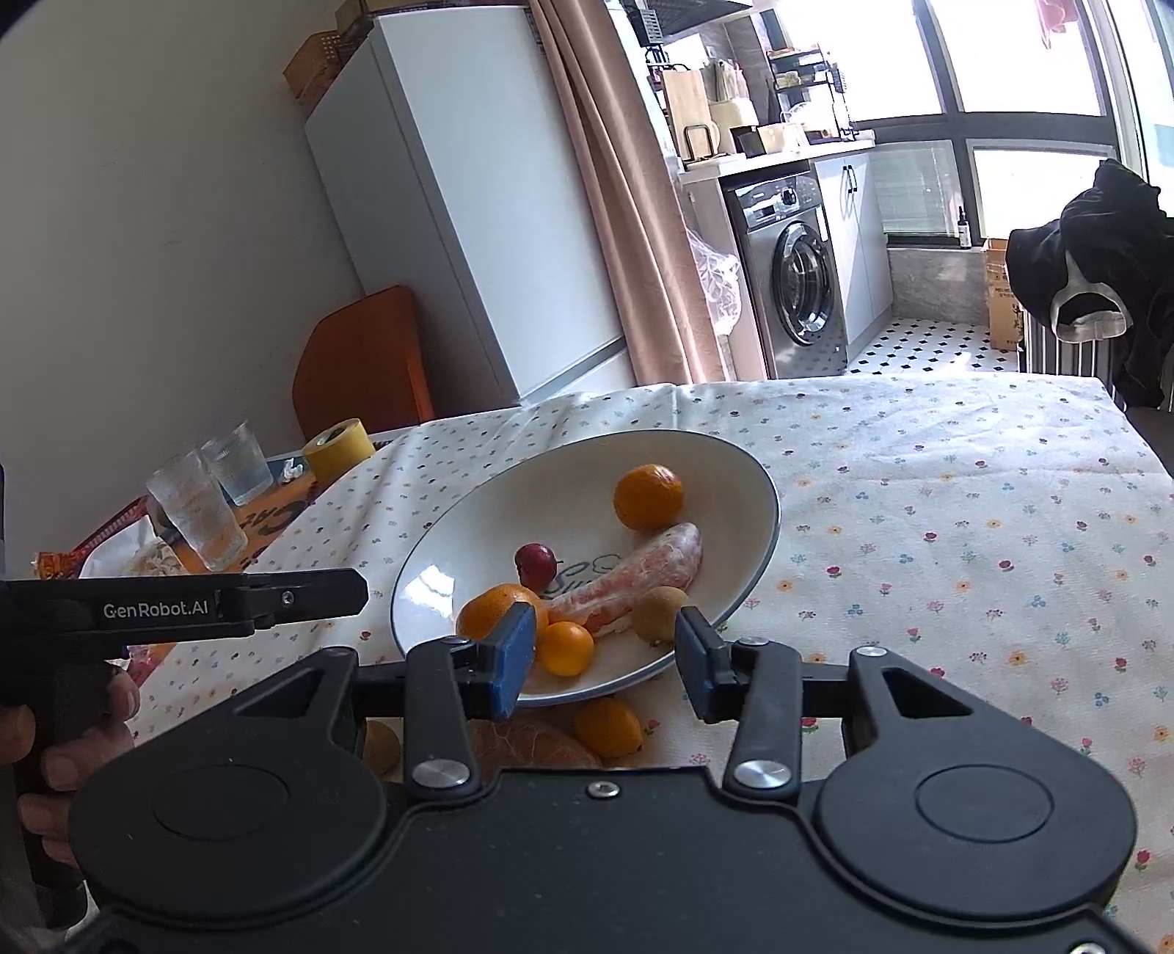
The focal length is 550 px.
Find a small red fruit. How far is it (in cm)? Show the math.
Location: (534, 563)
Edge pixels: (518, 549), (551, 581)
Span in pixels = sqrt((551 - 518)^2 + (581 - 549)^2) = 46 px
Real span ≈ 2.5 cm
Depth = focal length * real span / span in pixels = 550 * 2.5 / 46 = 29.9 cm
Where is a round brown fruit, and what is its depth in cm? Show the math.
Location: (659, 615)
Edge pixels: (645, 641), (667, 586)
Span in pixels = sqrt((667 - 645)^2 + (641 - 586)^2) = 59 px
Real span ≈ 2.6 cm
Depth = focal length * real span / span in pixels = 550 * 2.6 / 59 = 24.2 cm
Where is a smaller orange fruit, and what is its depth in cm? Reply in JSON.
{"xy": [566, 648], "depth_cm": 23.1}
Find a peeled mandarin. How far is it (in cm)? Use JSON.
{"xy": [529, 745], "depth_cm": 19.4}
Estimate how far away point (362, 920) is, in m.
0.03
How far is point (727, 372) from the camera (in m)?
1.48
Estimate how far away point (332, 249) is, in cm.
122.7
